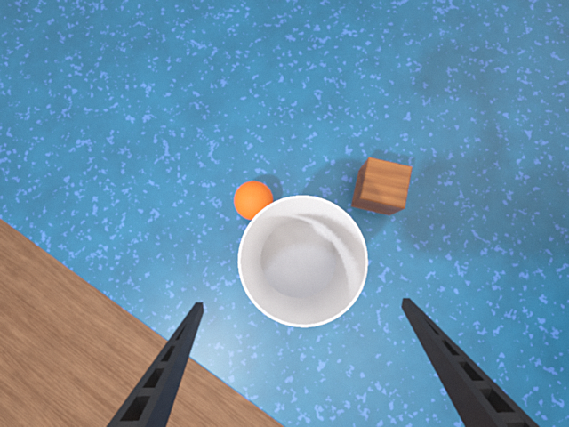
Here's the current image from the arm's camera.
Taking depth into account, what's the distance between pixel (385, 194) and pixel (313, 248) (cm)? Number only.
10
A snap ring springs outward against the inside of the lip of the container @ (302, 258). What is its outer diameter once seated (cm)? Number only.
9
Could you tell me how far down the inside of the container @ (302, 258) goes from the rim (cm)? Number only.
12
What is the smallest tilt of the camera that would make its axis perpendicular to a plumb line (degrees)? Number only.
80
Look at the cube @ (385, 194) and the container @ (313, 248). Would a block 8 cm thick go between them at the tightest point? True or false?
False
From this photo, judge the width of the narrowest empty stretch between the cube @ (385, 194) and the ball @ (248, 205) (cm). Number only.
9
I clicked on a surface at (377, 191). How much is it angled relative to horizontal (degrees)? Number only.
0
